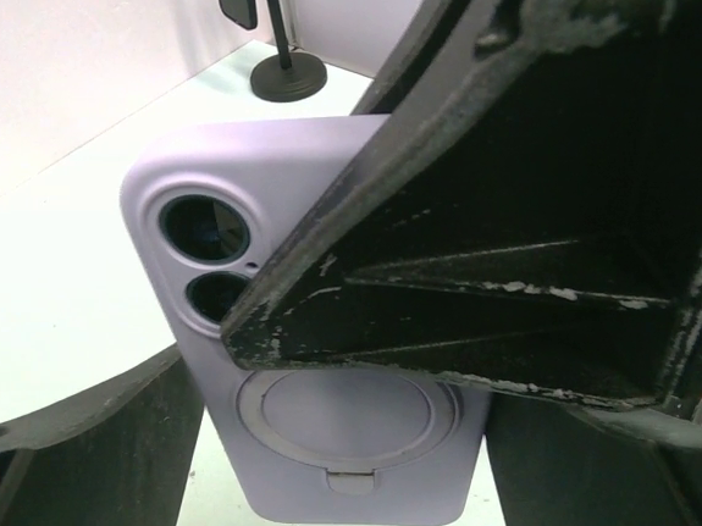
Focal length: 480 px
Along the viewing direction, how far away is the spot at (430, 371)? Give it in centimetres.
8.3
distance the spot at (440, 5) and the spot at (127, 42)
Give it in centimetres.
67.8
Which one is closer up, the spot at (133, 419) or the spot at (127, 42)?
spot at (133, 419)
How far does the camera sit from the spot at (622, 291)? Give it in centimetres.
6.9
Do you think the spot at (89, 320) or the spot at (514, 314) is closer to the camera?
spot at (514, 314)
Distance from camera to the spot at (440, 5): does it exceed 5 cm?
yes
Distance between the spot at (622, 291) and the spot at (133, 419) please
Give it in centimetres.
9.2
